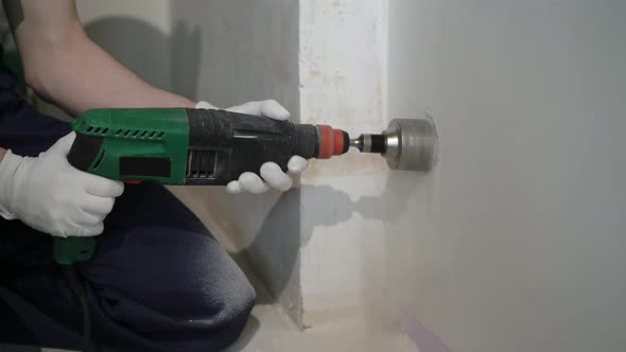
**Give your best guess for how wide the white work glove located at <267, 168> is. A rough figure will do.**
It measures about 4 in.

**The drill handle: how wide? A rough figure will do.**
Probably around 2 in.

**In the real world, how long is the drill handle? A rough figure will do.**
7 in.

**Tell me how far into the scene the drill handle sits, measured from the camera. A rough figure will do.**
About 36 in.

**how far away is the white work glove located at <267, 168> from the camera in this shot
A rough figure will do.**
About 33 in from the camera.

